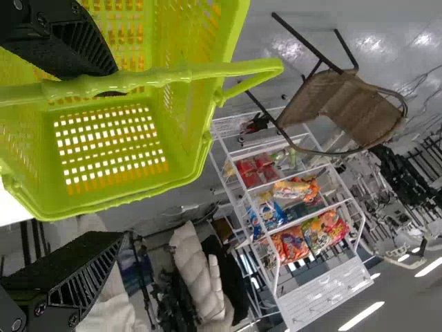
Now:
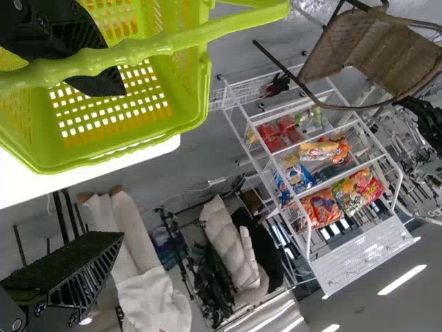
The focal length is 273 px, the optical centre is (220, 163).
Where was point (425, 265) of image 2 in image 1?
[383, 302]
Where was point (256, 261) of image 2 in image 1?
[222, 291]
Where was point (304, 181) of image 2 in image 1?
[276, 217]
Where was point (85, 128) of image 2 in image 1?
[88, 177]
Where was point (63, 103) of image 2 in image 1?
[69, 151]
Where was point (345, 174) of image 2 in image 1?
[314, 214]
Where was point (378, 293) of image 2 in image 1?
[339, 329]
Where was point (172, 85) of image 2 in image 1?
[170, 143]
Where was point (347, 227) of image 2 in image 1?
[312, 260]
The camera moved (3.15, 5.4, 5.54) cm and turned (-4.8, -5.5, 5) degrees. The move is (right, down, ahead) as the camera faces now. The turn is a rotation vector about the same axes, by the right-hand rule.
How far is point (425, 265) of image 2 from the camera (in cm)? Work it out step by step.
Same point in image 1: (383, 302)
Lens distortion: small
With the camera's turn undone = (383, 302) rotated by (4.8, 5.5, -5) degrees = (425, 266)
Parallax in y = 266 − 265 = 1 px, too small to triangulate
Depth ≈ 550.4 cm
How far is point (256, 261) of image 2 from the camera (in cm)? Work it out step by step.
Same point in image 1: (222, 291)
Lens distortion: small
With the camera's turn undone = (222, 291) rotated by (4.8, 5.5, -5) degrees = (258, 263)
Parallax in x = 258 − 256 = 2 px, too small to triangulate
Depth ≈ 330.6 cm
